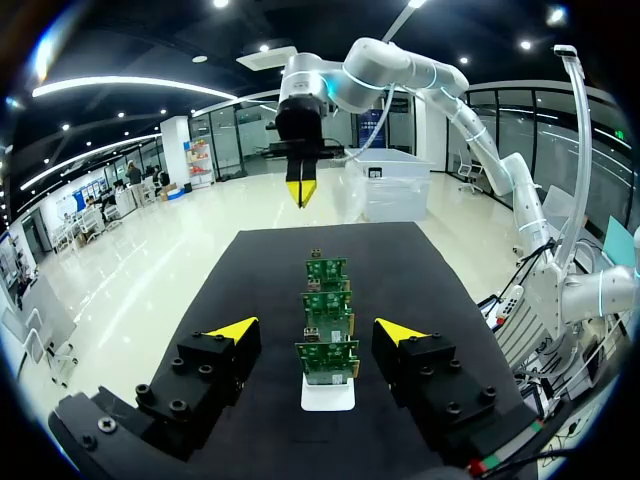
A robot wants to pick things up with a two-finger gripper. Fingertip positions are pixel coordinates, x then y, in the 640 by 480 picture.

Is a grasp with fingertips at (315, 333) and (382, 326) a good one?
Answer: No

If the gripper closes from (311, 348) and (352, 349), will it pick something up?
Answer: No

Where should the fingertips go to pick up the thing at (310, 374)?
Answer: [[291, 355], [365, 353]]

